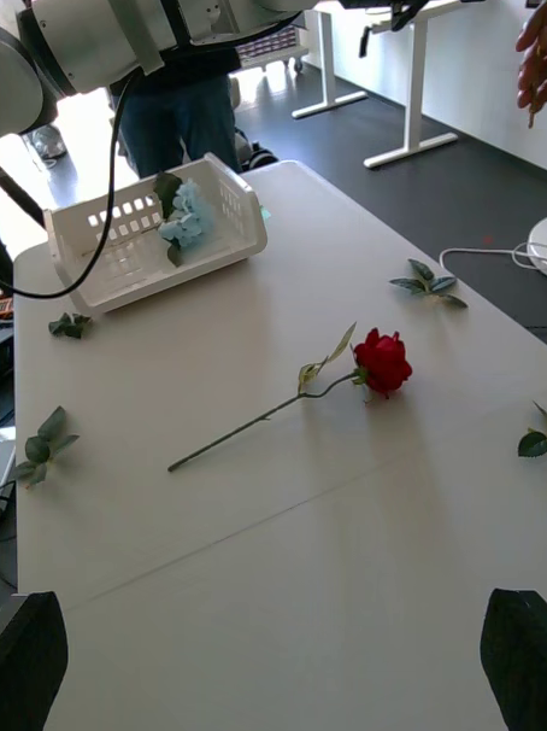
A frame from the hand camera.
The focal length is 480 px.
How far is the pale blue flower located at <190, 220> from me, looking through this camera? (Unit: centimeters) The depth is 91.6 centimetres.
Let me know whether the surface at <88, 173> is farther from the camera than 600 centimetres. no
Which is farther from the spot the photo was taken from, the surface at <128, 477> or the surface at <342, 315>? The surface at <342, 315> is the farther one.
